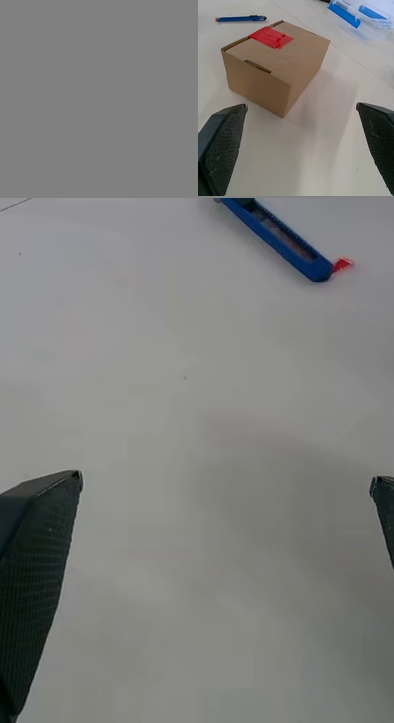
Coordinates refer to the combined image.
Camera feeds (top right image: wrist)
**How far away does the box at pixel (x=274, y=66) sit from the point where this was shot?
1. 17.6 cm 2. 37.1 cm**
1.

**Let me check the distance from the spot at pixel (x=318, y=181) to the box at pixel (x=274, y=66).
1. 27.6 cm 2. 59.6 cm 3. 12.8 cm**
3.

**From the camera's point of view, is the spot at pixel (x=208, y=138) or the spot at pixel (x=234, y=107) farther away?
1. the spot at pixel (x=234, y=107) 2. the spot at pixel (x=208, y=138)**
1.

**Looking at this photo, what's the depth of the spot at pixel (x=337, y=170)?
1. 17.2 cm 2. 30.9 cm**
1.

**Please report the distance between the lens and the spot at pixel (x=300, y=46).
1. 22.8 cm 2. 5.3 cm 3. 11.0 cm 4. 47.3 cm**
1.

